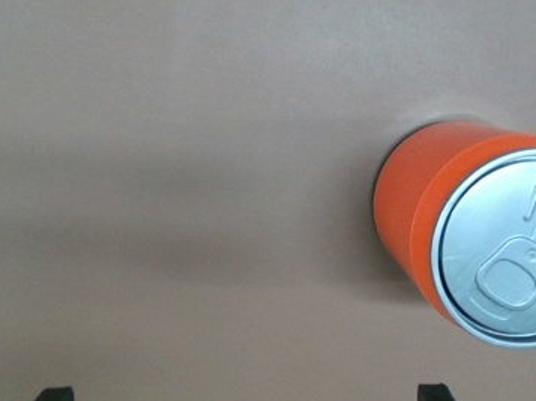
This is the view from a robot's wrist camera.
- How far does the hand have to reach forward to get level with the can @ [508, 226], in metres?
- Roughly 0.297 metres
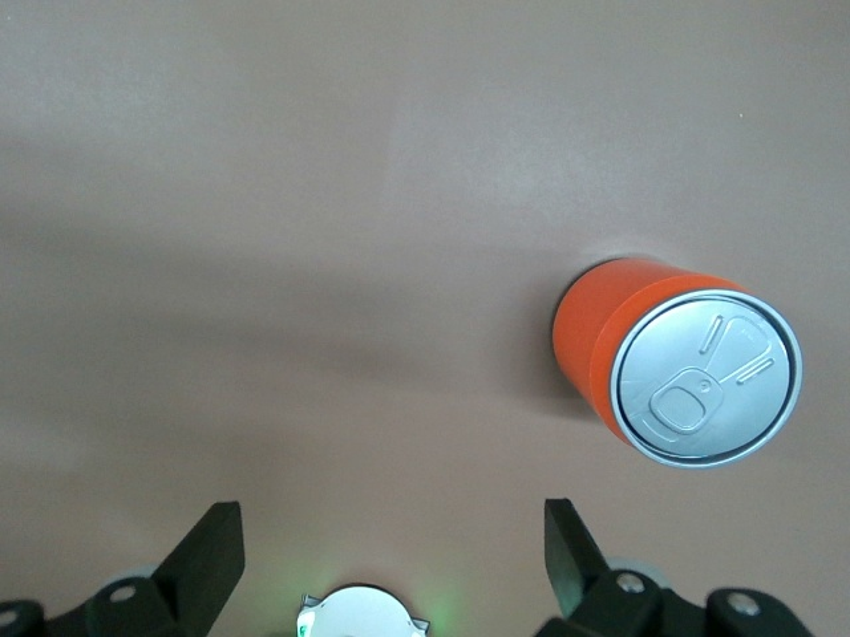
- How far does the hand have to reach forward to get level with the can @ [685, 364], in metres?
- Roughly 0.282 metres
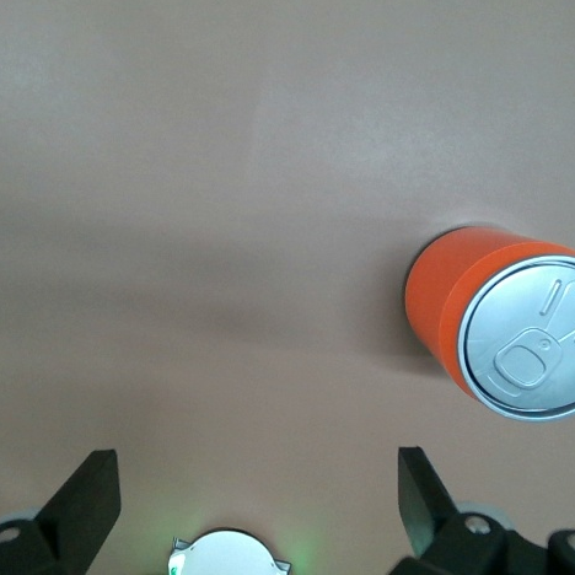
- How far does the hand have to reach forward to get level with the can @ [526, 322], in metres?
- Roughly 0.282 metres
